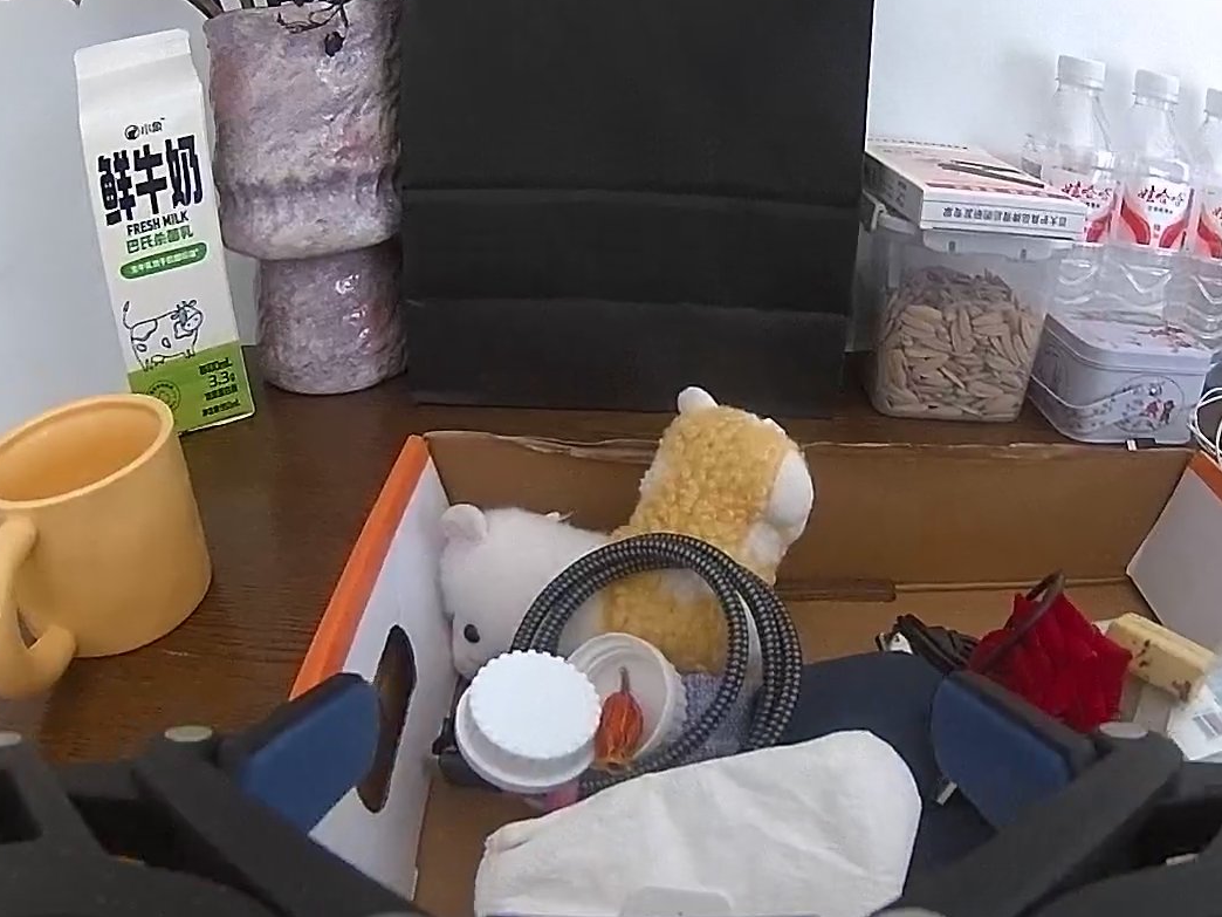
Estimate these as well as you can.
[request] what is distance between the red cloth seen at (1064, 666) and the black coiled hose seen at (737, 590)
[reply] 0.096 metres.
